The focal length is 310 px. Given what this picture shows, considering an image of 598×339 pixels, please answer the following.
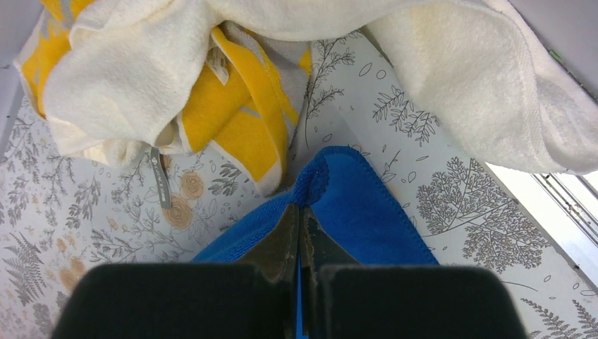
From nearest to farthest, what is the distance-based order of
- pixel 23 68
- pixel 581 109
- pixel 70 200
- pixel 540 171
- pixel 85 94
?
pixel 540 171, pixel 581 109, pixel 85 94, pixel 23 68, pixel 70 200

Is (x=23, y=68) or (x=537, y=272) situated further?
(x=23, y=68)

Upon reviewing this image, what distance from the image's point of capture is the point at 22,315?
523mm

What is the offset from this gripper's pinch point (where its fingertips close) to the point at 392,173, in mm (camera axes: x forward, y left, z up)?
(72, -67, 17)

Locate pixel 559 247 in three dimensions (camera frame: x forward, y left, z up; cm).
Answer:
(19.6, -16.7, -4.8)

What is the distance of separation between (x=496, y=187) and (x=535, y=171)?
29 mm

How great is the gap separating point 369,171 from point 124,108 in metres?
0.18

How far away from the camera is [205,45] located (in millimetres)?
191

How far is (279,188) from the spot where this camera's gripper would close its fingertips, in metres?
0.11

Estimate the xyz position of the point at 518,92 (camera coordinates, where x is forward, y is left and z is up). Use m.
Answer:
(0.160, -0.115, 0.043)

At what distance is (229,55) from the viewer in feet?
0.61

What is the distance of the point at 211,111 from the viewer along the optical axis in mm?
230

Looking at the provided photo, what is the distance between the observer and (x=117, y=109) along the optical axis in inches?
8.72

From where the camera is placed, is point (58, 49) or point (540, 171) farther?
point (58, 49)

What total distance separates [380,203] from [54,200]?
417 millimetres

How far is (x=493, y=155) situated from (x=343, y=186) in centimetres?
9.6

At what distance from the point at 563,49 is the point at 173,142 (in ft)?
0.94

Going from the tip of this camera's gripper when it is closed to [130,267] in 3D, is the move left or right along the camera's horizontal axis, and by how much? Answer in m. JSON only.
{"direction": "left", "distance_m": 0.019}

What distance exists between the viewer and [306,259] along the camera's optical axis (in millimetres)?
82

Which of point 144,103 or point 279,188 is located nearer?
point 144,103

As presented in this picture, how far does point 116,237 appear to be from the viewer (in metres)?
0.37

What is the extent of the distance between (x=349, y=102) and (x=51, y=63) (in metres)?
0.28

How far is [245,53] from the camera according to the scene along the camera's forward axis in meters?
0.19

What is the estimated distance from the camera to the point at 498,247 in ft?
0.68

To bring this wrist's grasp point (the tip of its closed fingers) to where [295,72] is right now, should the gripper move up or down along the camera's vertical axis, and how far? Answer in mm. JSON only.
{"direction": "up", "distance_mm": 85}

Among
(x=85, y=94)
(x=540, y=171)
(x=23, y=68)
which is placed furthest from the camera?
(x=23, y=68)

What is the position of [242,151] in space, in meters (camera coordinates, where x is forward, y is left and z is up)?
(0.258, 0.050, 0.018)
